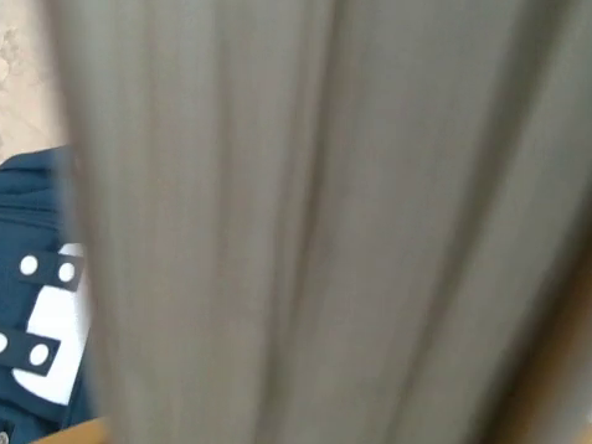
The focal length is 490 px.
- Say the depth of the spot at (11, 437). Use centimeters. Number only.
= 32.8
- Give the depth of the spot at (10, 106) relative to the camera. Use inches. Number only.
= 21.0
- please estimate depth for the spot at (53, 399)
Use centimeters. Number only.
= 32.6
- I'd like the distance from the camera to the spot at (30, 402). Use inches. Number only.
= 13.0
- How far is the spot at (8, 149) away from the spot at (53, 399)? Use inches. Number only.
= 11.9
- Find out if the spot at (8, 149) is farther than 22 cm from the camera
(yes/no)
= yes
